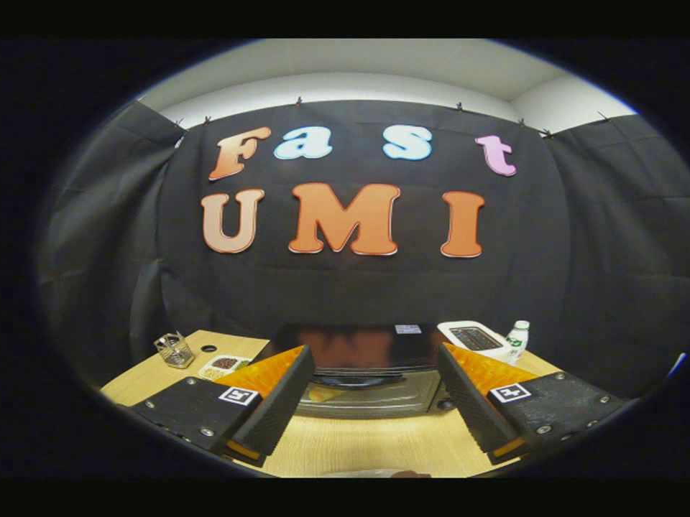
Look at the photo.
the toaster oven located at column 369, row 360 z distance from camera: 37.2 centimeters
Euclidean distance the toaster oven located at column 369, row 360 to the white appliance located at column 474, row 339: 30.1 centimeters
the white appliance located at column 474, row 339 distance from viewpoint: 48.8 centimeters
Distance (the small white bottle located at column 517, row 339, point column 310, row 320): 70.0 centimeters
